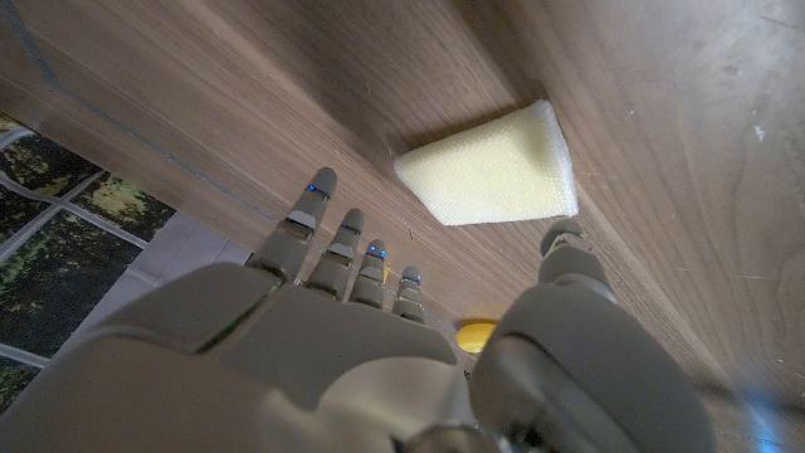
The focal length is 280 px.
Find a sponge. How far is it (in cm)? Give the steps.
Pixel: (487, 176)
Opposite edges: (428, 208), (567, 153)
Apparent span = √((567 - 428)² + (208 - 153)²) = 149 px
Physical span ≈ 10.0 cm
Depth = focal length · physical span / apparent span = 280 · 10.0 / 149 = 18.8 cm
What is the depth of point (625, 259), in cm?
22.2
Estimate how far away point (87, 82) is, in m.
0.285
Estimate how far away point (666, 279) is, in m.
0.224
